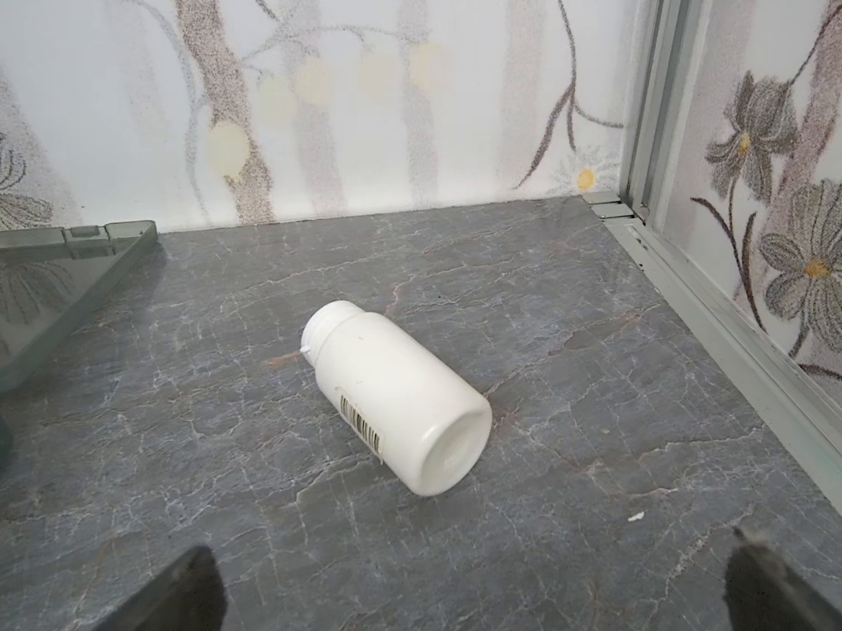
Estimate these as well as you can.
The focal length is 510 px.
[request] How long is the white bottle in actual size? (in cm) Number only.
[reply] 11.5
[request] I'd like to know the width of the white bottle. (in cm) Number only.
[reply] 4.9
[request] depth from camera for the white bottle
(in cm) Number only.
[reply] 22.5
